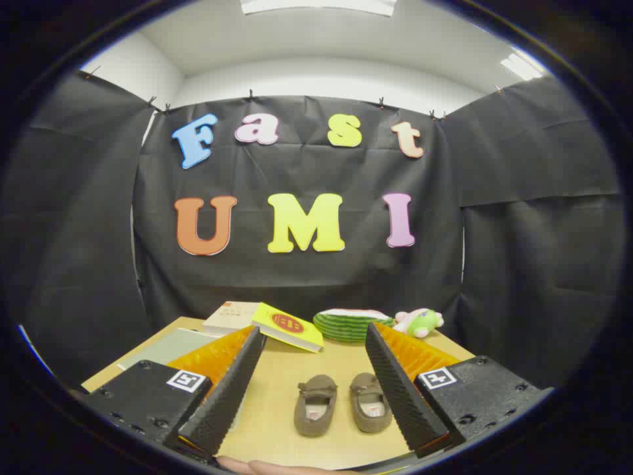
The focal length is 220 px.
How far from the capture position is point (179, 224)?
915 mm

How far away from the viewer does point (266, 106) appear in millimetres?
1012

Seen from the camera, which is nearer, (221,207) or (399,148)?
(221,207)

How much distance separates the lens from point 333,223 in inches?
39.88

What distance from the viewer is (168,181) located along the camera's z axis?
91.9cm

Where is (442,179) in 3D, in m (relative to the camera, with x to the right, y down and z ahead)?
(0.747, -0.399, 1.085)

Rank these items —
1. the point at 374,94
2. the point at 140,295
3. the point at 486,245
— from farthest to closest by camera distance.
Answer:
the point at 374,94 > the point at 486,245 > the point at 140,295

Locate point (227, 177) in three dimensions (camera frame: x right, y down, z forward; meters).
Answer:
(-0.437, -0.345, 0.965)

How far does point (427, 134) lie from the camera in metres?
1.084

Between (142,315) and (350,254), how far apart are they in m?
1.151

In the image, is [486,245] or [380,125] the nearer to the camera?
[486,245]

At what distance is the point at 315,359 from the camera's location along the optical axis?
0.610 meters

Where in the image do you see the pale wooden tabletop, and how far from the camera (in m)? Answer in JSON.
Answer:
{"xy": [337, 359], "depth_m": 0.604}

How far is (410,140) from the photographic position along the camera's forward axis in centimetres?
105.9

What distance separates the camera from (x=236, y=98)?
0.987 metres

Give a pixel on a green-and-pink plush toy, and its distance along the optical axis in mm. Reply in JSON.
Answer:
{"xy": [419, 322], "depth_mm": 685}

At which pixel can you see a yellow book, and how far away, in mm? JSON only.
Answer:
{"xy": [287, 326], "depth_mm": 690}

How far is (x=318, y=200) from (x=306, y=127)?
1.567ft

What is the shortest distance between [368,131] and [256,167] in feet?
2.162

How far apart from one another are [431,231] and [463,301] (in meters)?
0.565
